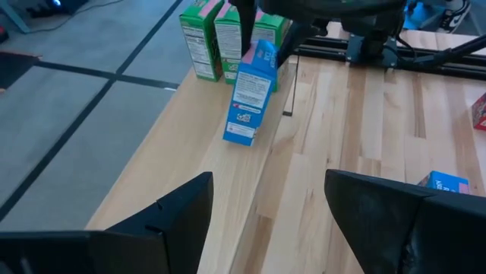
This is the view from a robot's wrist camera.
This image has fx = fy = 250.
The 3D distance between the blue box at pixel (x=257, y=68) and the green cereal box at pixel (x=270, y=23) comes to 10.4 cm.
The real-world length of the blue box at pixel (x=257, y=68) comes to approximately 13.9 cm.
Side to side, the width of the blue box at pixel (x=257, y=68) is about 4.3 cm.
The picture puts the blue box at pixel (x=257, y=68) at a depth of 26.9 cm.
